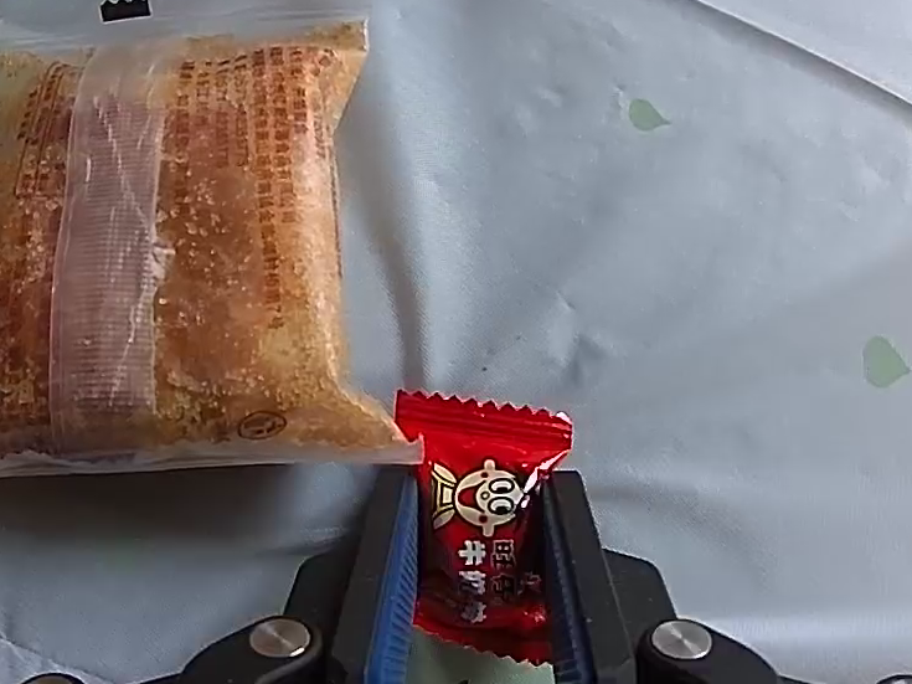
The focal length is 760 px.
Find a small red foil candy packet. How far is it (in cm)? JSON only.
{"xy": [489, 456], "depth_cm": 11.8}
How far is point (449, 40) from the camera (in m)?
0.15
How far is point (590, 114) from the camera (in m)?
0.15
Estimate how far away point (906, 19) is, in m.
0.18
